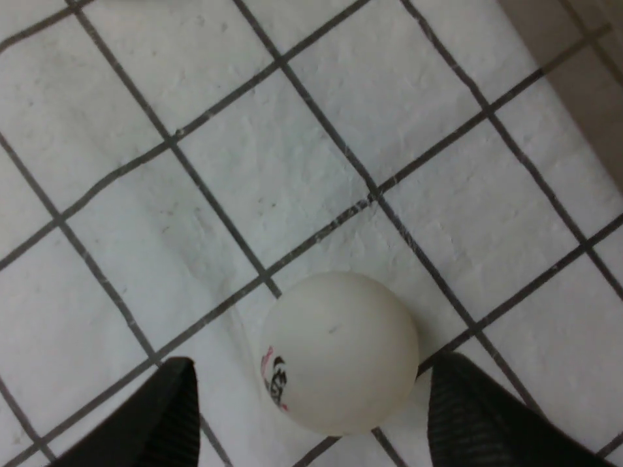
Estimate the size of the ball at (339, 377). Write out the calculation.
True size ≈ 3.9 cm
Opposite edges: (339, 272), (339, 435)
Apparent size = 435 − 272 = 163 px
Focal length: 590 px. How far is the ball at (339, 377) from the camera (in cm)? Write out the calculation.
Distance from the camera = focal length × true size / apparent size = 590 × 3.9 / 163 = 14.1 cm
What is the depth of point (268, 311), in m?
0.166
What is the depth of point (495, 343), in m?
0.168
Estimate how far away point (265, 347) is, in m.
0.145
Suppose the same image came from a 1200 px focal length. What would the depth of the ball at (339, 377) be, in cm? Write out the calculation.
Distance from the camera = focal length × true size / apparent size = 1200 × 3.9 / 163 = 28.7 cm
